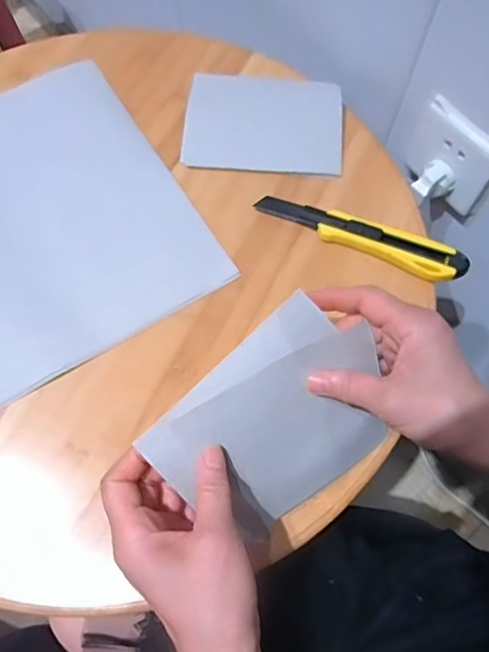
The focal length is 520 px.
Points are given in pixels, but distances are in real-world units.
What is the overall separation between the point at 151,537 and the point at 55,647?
0.198 m

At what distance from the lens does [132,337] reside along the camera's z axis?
1.469 feet

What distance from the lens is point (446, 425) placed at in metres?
0.309

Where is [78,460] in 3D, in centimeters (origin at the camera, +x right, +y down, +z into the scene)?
(-13.0, 10.6, 40.4)

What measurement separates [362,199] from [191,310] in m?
0.199

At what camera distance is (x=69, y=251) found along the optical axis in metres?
0.490

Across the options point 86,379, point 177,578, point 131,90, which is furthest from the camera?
point 131,90

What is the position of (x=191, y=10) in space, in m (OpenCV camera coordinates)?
(-0.071, -0.425, 0.717)

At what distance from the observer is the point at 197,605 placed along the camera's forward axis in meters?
0.277

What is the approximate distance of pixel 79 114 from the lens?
0.534m

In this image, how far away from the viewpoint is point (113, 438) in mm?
412

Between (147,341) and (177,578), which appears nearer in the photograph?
(177,578)

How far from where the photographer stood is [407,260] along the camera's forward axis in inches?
18.28

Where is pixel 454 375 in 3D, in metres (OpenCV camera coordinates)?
(0.128, 0.030, 0.318)

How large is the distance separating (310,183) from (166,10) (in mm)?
441

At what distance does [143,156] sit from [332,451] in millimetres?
337

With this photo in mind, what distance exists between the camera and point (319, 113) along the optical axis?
0.540 m

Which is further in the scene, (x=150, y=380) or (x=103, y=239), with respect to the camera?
(x=103, y=239)

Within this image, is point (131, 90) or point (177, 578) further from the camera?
point (131, 90)

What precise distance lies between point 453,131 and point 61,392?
1.368 feet

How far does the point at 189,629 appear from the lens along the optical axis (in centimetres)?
27.6

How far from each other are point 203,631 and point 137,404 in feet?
0.632

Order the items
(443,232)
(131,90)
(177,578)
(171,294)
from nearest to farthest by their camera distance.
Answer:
(177,578) < (171,294) < (131,90) < (443,232)
